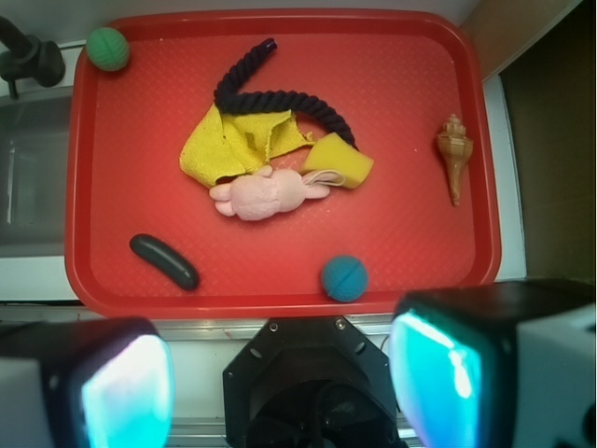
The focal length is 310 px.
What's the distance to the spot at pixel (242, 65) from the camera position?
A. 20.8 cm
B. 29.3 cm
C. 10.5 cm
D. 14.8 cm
B
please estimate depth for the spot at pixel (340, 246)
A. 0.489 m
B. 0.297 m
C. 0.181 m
B
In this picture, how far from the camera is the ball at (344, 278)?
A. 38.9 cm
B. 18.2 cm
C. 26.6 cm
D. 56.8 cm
C
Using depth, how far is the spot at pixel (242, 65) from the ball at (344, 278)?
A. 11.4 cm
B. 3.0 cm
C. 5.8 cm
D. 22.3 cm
D
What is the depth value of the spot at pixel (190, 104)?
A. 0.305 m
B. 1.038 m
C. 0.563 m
A
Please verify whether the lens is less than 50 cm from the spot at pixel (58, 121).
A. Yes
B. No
A
